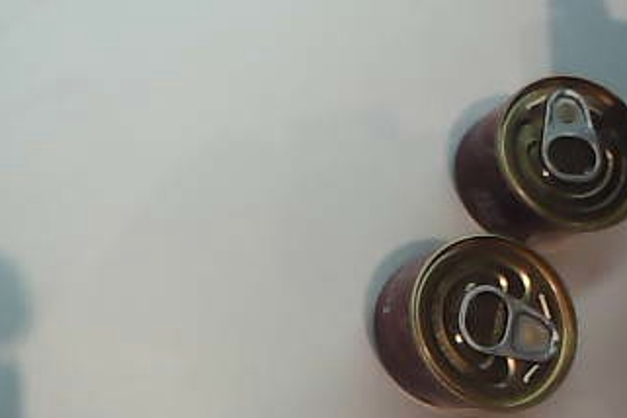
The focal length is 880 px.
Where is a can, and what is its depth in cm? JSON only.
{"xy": [475, 321], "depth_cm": 27.6}
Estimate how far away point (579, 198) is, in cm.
29.2
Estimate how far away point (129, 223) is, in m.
0.304
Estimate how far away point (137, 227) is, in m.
0.304
